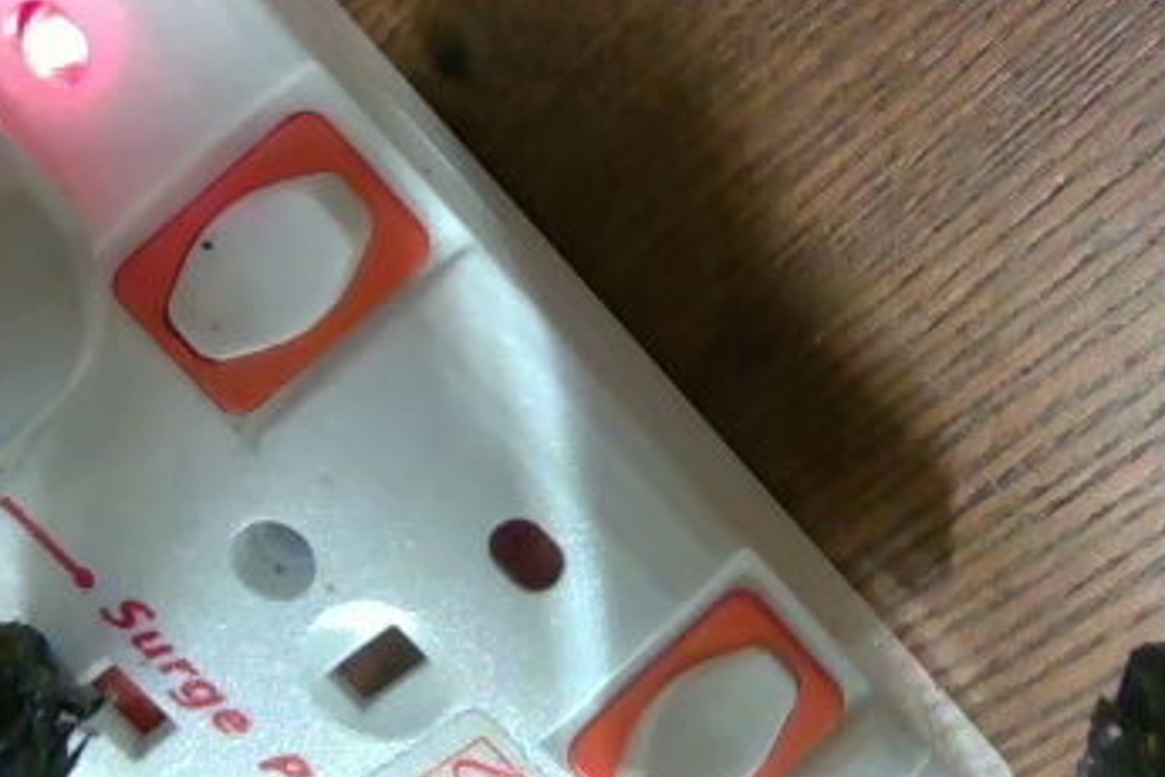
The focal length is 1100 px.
A scanner reads this picture one horizontal line at a time, beginning with the bottom line. Which of the orange-framed rocker switch or the lit red indicator lamp does it reach first? -> the orange-framed rocker switch
Pushing the orange-framed rocker switch rightward: does that bring it nearer the image centre? -> yes
If rows were numbered upward starting from the bottom edge, which of the orange-framed rocker switch or the lit red indicator lamp would be in a lower-numbered row? -> the orange-framed rocker switch
Approaching the lit red indicator lamp to sweep it over to the orange-framed rocker switch: come at it from the left or right, in camera terms? -> left
If a spotlight crossed the photo starting at the right edge, would it light the lit red indicator lamp after or before lighting the centre? -> after
